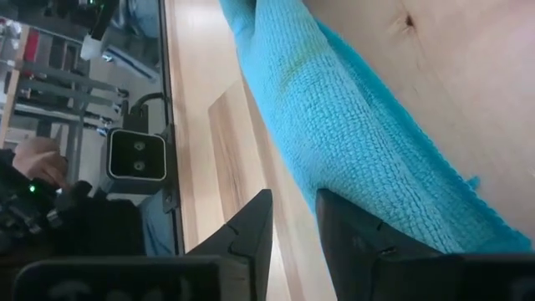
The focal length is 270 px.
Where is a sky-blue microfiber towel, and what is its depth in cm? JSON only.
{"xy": [357, 150], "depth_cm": 10.0}
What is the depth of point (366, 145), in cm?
9.9
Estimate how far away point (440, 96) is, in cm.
10.8
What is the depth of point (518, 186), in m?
0.088
